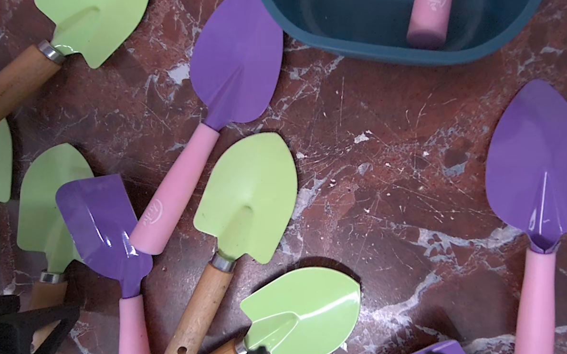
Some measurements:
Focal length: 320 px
Question: Does the surface at (415,90) fall at a range of less than 0.1 m from the camera? Write 1 for yes and 0 for no.
Answer: 0

Question: Does the surface at (85,175) fall at a range of less than 0.5 m from the camera? Write 1 for yes and 0 for no.
Answer: 1

Question: Does the surface at (442,142) fall at a range of less than 0.1 m from the camera? Write 1 for yes and 0 for no.
Answer: 0

Question: Does the surface at (180,331) fall at a range of less than 0.5 m from the camera? Write 1 for yes and 0 for no.
Answer: 1

Question: Does the surface at (252,320) fall at a range of less than 0.43 m from the camera? Write 1 for yes and 0 for no.
Answer: 1

Question: Does the surface at (54,307) fall at a range of less than 0.1 m from the camera? Write 1 for yes and 0 for no.
Answer: 0

Question: please estimate depth for the surface at (416,344)
Report lengths in meters. Number only.
Answer: 0.249

Question: Next, the distance between the surface at (416,344) and the surface at (180,331). Report lengths in meters. Number only.
Answer: 0.191

